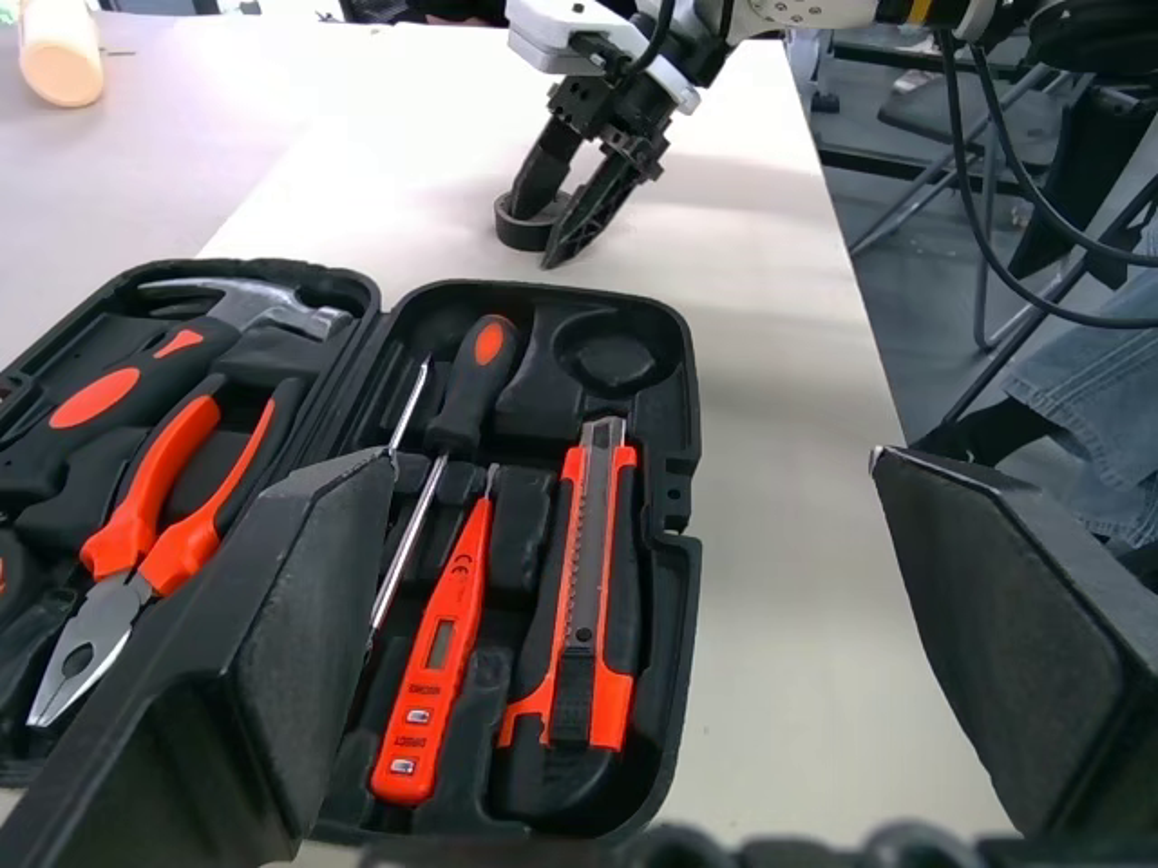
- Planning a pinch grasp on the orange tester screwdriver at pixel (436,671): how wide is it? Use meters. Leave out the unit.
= 0.018
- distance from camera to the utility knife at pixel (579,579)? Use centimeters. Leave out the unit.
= 23.6
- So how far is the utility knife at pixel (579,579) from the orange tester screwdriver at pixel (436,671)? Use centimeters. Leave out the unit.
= 5.4
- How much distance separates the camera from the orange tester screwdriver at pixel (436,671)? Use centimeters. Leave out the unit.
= 21.4
